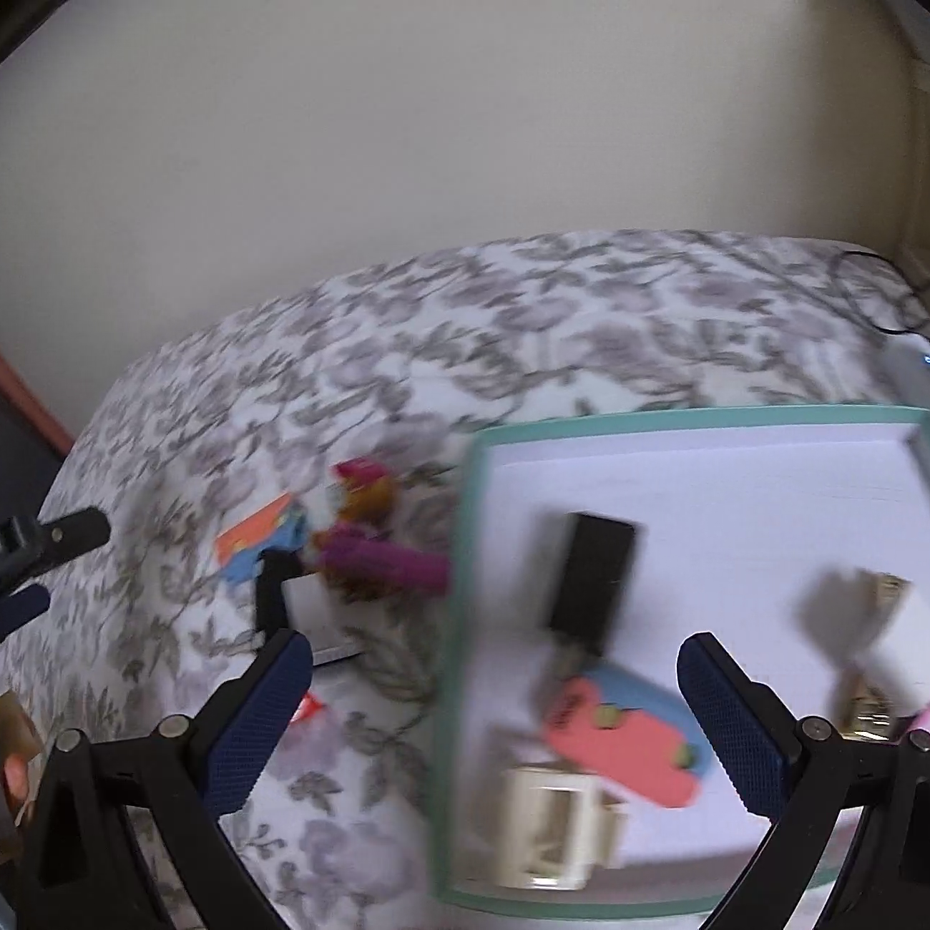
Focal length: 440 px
1. Is this statement false or true: the purple stick @ (385, 562) is not to the left of the pink-and-blue toy @ (626, 745)?
False.
2. An arrow in the image starts at the cream clip @ (546, 822) and ends at the purple stick @ (385, 562). Ignoring vertical movement, which way does it point, left or right?
Left.
3. A laser rangefinder at the camera fires one pulse that strikes both the purple stick @ (385, 562) and the pink-and-blue toy @ (626, 745). Does the reflection off the purple stick @ (385, 562) come back earlier?
No.
4. Of right or left, which half of the picture lacks the pink-and-blue toy @ (626, 745)?
Left.
5. Which of the pink-and-blue toy @ (626, 745) or the purple stick @ (385, 562) could a straight wire from the camera reach only using the longer length?
The purple stick.
6. Which half of the photo could be discarded by mistake without losing the part of the teal-rimmed white tray @ (711, 428), right or left?
Left.
